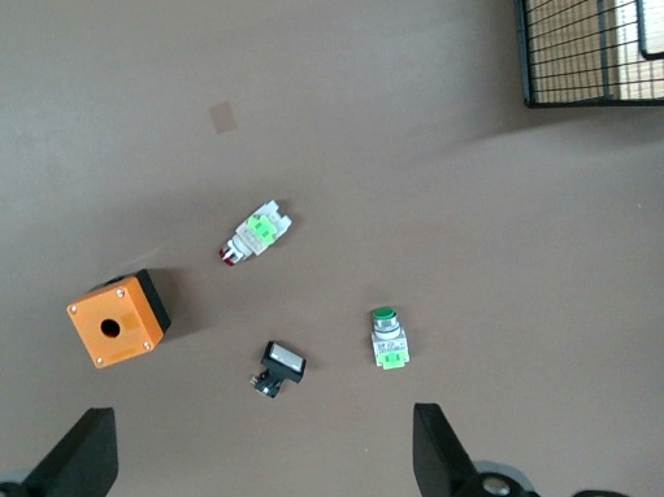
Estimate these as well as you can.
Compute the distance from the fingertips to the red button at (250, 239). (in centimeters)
38.1 centimeters

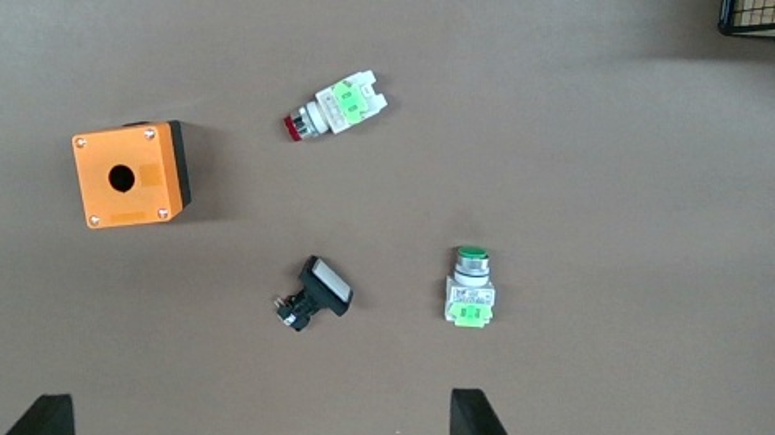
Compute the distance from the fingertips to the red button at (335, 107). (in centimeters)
37.2 centimeters

